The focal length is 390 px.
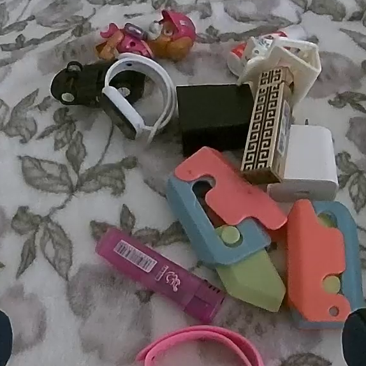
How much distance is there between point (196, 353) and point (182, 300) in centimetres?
3.0

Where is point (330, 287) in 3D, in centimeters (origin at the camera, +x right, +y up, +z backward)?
(7.6, -5.3, -18.7)

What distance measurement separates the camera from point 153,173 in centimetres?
26.1

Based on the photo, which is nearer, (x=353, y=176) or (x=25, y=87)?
(x=353, y=176)

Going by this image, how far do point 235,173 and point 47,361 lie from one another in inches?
6.11

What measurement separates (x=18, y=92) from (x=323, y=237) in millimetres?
278

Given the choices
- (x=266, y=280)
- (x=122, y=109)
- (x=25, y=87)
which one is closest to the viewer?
(x=266, y=280)

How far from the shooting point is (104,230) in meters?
0.242

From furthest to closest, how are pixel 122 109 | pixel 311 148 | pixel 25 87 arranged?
pixel 25 87, pixel 122 109, pixel 311 148

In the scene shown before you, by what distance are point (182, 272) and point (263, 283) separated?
45mm

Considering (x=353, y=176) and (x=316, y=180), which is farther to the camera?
(x=353, y=176)

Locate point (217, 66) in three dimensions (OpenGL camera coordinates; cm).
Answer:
(2.8, 9.5, -30.9)

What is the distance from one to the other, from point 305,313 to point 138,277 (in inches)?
3.64

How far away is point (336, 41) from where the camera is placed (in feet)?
1.020

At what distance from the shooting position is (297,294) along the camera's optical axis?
0.187m

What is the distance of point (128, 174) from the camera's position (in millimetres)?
263

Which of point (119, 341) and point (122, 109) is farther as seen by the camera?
point (122, 109)

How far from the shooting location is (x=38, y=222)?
0.250m

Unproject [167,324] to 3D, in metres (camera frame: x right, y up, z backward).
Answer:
(-0.008, -0.077, -0.205)

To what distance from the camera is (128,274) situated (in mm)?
218

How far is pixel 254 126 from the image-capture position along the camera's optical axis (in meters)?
0.228

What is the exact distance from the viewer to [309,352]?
187 millimetres

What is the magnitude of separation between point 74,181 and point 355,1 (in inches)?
11.90
